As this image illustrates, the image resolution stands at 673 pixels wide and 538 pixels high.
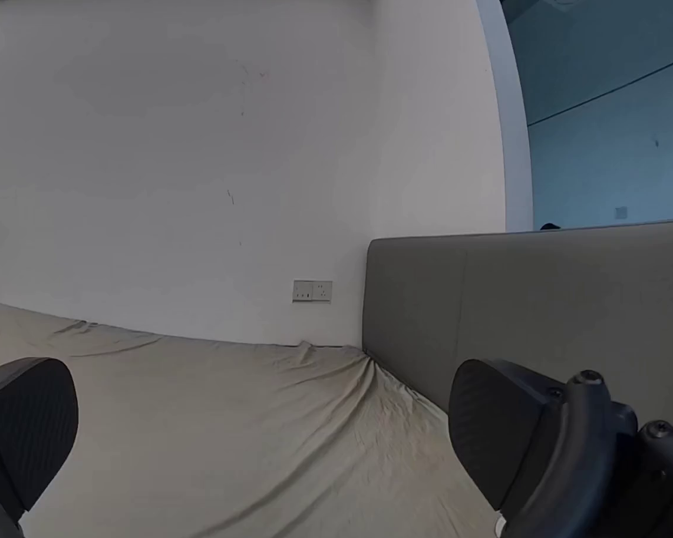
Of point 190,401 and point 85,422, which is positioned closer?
point 85,422

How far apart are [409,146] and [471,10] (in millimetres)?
577

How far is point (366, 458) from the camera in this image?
687 mm

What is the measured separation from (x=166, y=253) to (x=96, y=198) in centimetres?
41.9

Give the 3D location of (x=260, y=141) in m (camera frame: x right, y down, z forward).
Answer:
(-0.327, -0.567, 1.386)

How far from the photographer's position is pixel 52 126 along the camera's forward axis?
43.00 inches

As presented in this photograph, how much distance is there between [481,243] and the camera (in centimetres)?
78.8

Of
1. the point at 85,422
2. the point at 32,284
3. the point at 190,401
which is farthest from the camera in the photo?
the point at 32,284

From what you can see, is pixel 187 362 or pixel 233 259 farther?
pixel 233 259

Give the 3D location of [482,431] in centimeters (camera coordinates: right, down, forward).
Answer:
(4.0, 4.4, 8.0)

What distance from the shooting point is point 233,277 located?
4.610ft

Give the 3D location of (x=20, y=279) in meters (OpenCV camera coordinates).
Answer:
(-1.477, 0.128, 1.113)

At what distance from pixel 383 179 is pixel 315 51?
724 mm

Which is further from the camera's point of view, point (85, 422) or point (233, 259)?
point (233, 259)

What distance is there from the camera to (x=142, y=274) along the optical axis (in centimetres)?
129.4

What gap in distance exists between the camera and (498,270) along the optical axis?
0.72 meters

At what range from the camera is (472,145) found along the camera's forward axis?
2.919ft

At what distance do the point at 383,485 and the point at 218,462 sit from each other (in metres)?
0.33

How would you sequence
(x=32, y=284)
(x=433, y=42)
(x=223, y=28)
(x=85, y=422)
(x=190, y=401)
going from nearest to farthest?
(x=85, y=422) < (x=190, y=401) < (x=433, y=42) < (x=32, y=284) < (x=223, y=28)

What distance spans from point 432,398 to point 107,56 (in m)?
1.98

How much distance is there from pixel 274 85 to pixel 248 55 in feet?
0.68

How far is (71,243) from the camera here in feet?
3.88

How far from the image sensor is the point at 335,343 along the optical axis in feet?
5.11
